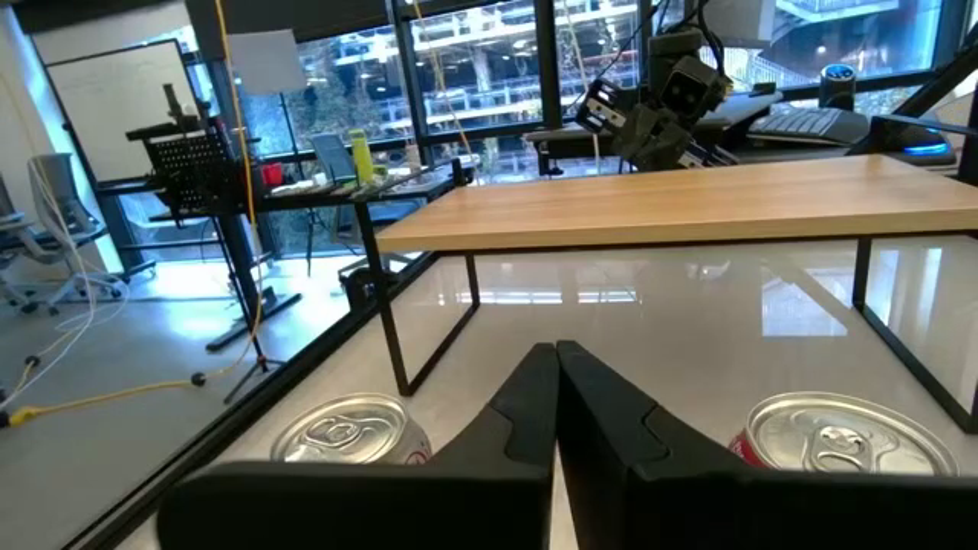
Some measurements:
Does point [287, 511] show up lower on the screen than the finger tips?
Yes.
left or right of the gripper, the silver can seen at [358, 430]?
Left!
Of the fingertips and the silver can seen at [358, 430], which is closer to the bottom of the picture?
The silver can seen at [358, 430] is closer to the bottom edge than the fingertips.
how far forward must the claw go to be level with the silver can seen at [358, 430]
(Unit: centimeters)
Around 6.4 centimeters forward.
